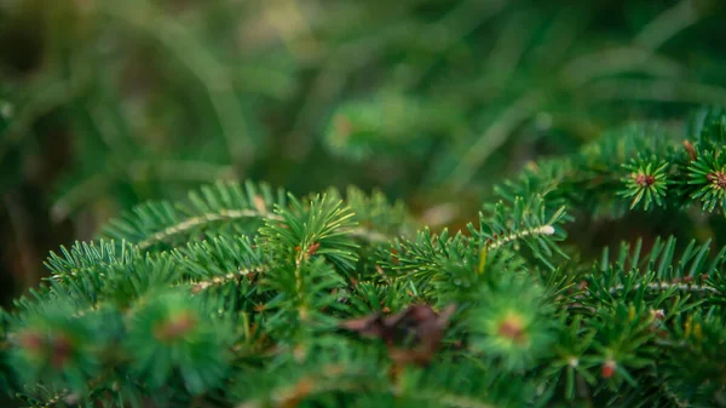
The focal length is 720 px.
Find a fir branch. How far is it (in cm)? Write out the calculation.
Position in the image: (202, 223)
Endpoints: (138, 243), (275, 214)
Size in pixels = sqrt((275 - 138)^2 + (243 - 214)^2) = 140 px
True size ≈ 8.3 cm
Distance = focal length * true size / size in pixels = 720 * 8.3 / 140 = 42.7 cm
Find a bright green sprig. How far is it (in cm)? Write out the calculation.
Position in the image: (646, 182)
Endpoints: (643, 208), (650, 157)
Size in pixels = sqrt((650 - 643)^2 + (208 - 157)^2) = 51 px
True size ≈ 2.7 cm
Distance = focal length * true size / size in pixels = 720 * 2.7 / 51 = 38.1 cm
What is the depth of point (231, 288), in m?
0.358
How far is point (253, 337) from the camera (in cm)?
33.9
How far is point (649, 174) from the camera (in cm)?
38.0
